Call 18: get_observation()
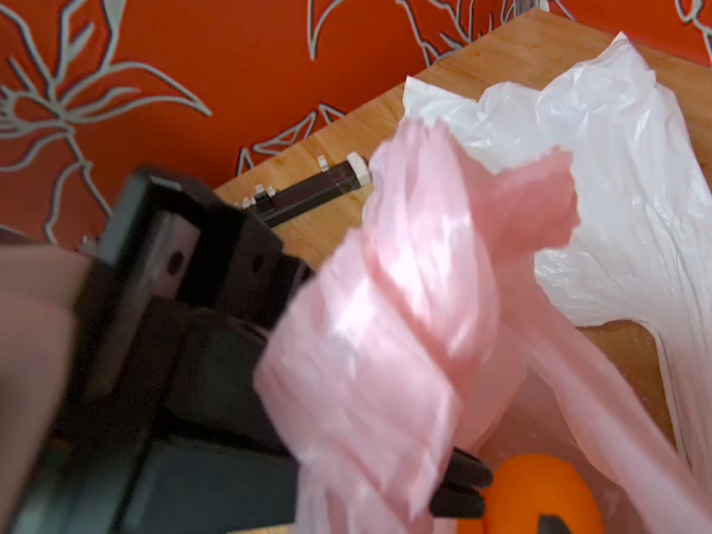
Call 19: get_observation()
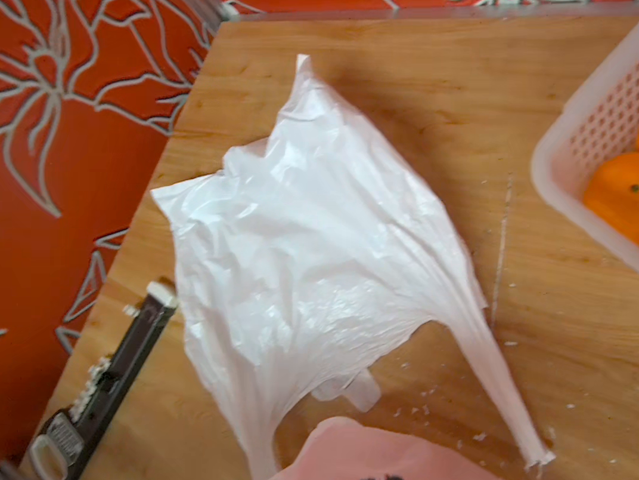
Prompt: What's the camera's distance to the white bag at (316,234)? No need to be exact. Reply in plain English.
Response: Seen from the camera, the white bag at (316,234) lies at a depth of 0.48 m.

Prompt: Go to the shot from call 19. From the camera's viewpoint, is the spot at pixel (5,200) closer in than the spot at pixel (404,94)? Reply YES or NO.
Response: NO

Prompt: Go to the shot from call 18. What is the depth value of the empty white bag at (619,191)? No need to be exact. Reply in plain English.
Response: The empty white bag at (619,191) lies at roughly 0.36 m from the camera.

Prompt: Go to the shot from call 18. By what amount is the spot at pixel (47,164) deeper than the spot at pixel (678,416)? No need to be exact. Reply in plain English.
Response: Compared with the spot at pixel (678,416), the spot at pixel (47,164) is farther from the lens by 0.35 m.

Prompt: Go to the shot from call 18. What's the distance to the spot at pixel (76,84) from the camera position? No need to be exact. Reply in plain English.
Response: Looking through the camera, the spot at pixel (76,84) is about 0.57 m away.

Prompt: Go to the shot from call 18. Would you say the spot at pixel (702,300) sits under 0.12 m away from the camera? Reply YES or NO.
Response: NO

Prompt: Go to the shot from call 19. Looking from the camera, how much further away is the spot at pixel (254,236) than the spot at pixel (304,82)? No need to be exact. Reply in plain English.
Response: The extra depth of the spot at pixel (254,236) over the spot at pixel (304,82) is 0.08 m.

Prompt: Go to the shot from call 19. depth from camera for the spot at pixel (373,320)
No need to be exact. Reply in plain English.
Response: The camera is separated from the spot at pixel (373,320) by 0.41 m.

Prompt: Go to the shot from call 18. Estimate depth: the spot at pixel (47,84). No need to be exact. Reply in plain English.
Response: The spot at pixel (47,84) has a depth from the camera of 0.56 m.

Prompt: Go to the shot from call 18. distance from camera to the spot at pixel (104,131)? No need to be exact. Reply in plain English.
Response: Relative to the camera, the spot at pixel (104,131) sits at a depth of 0.61 m.

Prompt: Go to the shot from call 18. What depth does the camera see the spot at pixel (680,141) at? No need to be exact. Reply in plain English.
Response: The camera's distance to the spot at pixel (680,141) comes out to 0.33 m.

